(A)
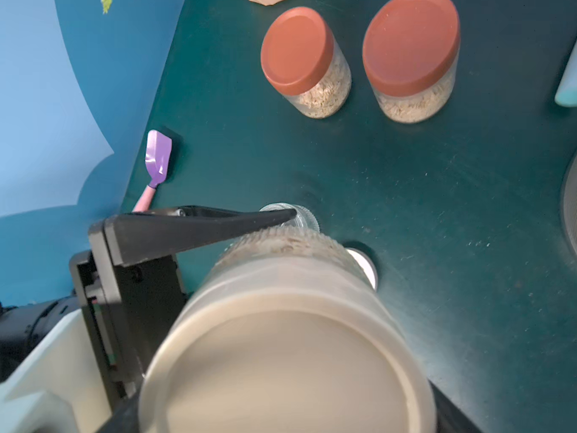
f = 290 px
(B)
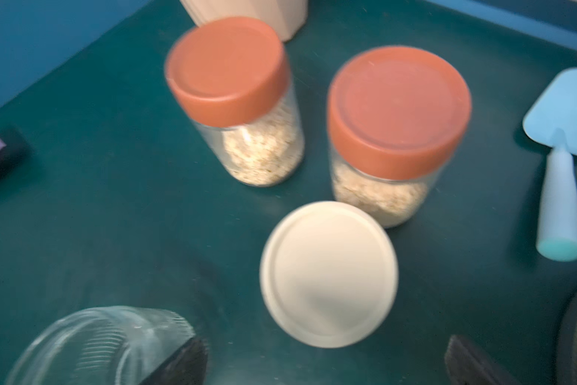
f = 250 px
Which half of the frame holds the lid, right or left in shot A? Right.
